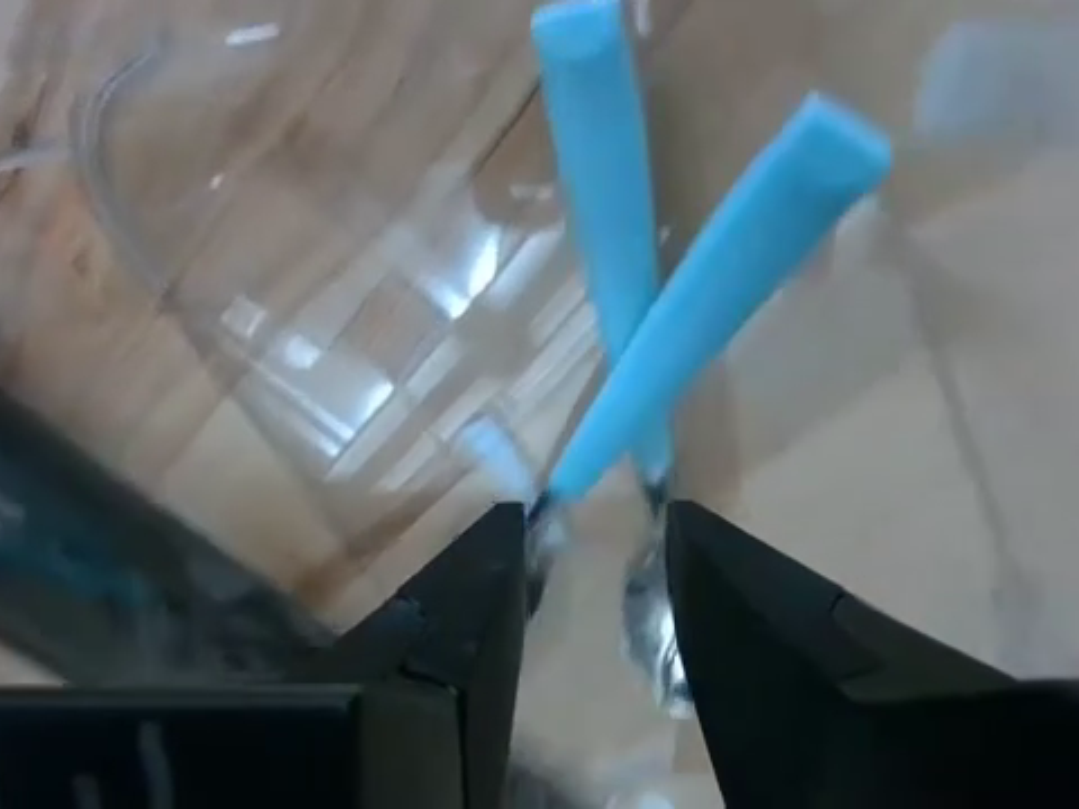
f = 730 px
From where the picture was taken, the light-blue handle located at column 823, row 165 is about 0.125 m away.
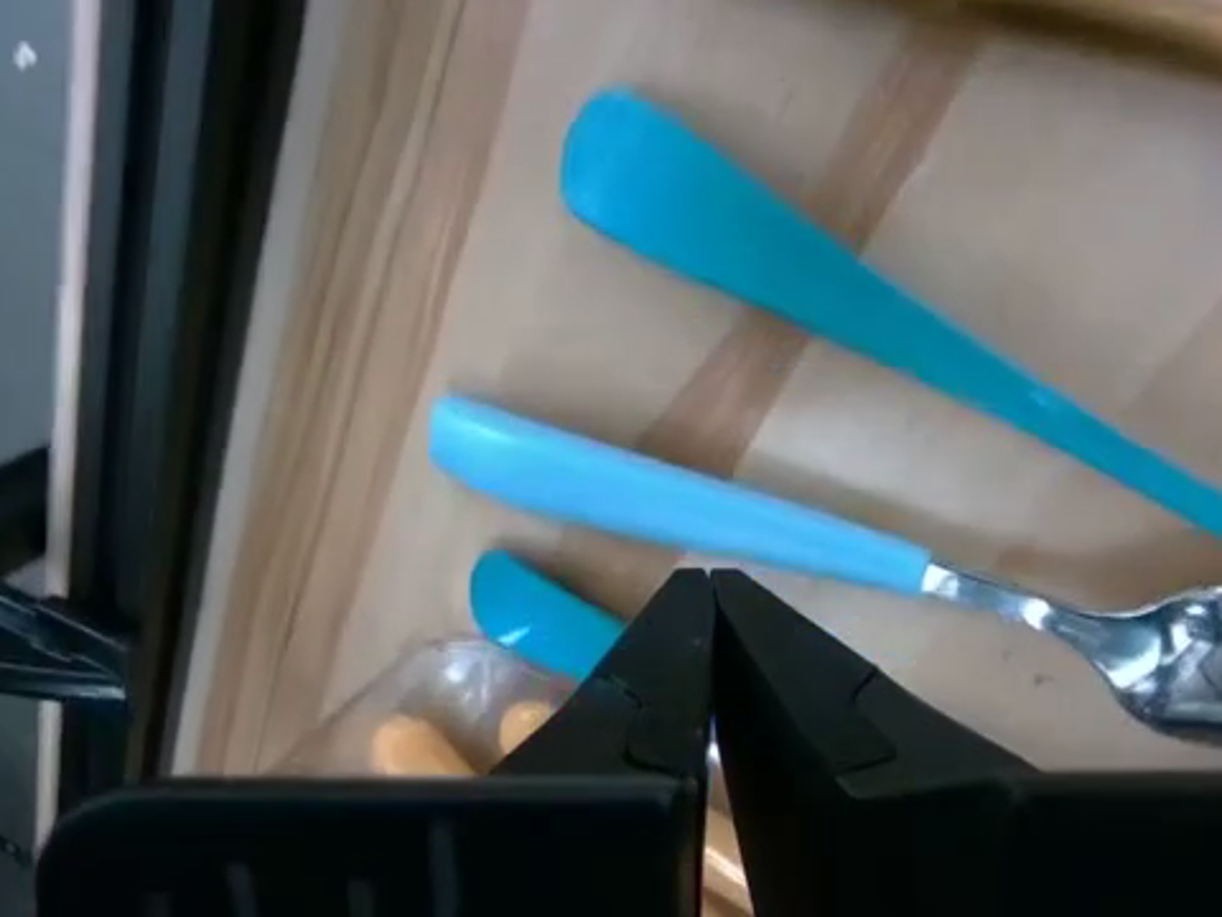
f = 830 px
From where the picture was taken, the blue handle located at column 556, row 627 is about 0.156 m away.
